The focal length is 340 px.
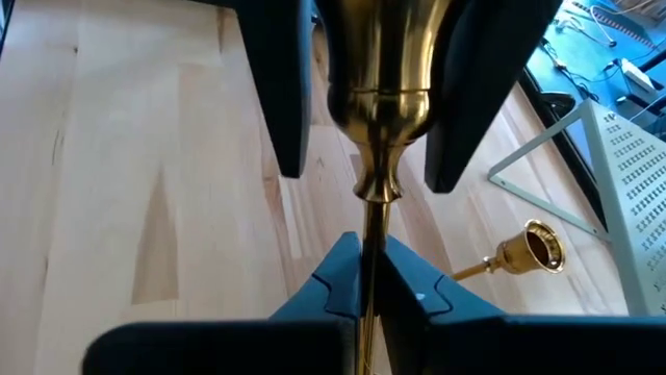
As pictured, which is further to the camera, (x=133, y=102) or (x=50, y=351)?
(x=133, y=102)

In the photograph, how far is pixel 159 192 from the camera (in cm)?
28.3

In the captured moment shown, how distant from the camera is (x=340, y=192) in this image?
1.160ft

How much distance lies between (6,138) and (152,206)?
0.388ft

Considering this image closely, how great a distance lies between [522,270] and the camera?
21.1 cm

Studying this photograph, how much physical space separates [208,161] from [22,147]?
13.6 centimetres

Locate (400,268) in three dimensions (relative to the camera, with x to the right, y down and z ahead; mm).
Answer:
(14, 19, 79)

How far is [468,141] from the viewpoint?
0.072 metres

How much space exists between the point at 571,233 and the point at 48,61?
63.4cm

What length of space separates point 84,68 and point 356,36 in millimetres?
350

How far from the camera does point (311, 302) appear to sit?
63 mm

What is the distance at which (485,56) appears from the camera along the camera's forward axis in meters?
0.063

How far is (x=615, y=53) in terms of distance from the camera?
3234 mm

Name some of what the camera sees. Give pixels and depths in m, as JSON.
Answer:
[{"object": "thin stem", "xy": [369, 225], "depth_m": 0.090}]

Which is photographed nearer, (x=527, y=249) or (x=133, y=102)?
(x=527, y=249)

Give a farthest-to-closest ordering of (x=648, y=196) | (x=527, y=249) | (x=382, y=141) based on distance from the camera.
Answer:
(x=648, y=196)
(x=527, y=249)
(x=382, y=141)

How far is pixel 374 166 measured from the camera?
82 millimetres

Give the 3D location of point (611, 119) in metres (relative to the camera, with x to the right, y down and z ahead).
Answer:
(0.268, -0.068, 0.329)
